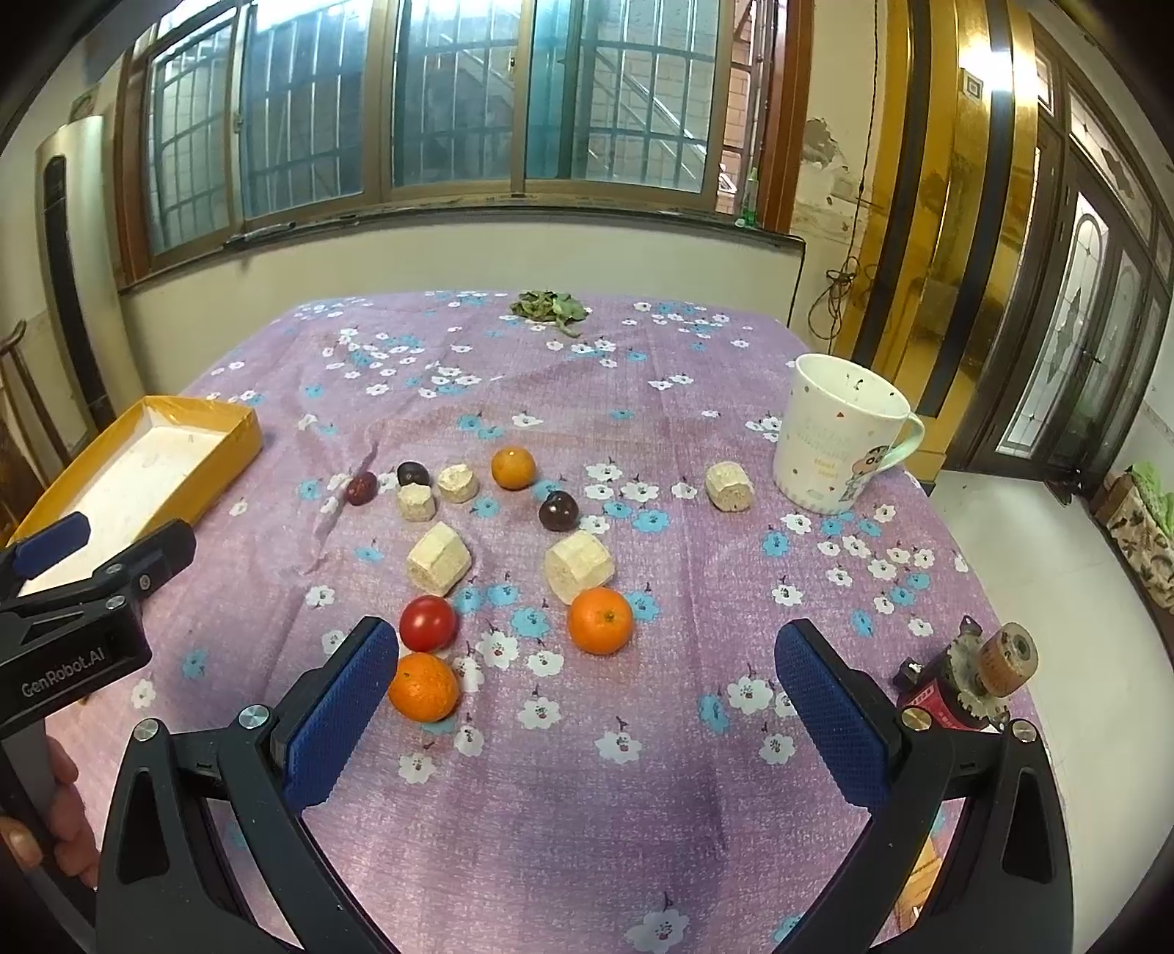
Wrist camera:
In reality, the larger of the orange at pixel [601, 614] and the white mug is the white mug.
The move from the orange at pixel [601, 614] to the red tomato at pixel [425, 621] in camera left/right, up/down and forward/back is 3.5 inches to the left, 0.2 inches down and 0.3 inches back.
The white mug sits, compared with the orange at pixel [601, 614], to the right in the photo.
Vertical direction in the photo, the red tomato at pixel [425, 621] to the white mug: up.
